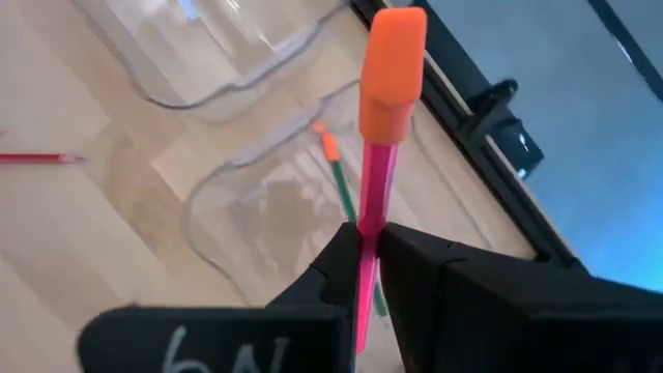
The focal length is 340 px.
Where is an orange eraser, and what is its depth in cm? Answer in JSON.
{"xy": [392, 72], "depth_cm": 5.9}
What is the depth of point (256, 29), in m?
0.319
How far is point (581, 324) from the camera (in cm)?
3.4
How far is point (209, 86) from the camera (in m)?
0.310
